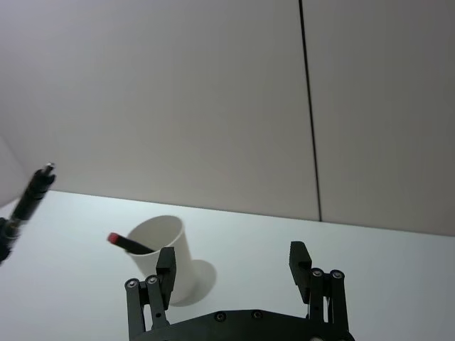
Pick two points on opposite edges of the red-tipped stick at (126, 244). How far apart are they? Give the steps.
True size ~ 5.9 cm
Opposite edges: (107, 236), (148, 254)
Size in the image = sqrt((148 - 107)**2 + (254 - 236)**2) = 45 px
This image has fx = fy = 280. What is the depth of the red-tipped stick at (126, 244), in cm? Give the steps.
Depth = focal length * true size / size in the image = 280 * 5.9 / 45 = 36.7 cm
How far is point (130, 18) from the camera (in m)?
0.471
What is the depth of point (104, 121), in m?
0.637
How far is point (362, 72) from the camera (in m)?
0.355
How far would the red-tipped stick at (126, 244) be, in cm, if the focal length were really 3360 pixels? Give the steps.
Depth = focal length * true size / size in the image = 3360 * 5.9 / 45 = 440.5 cm
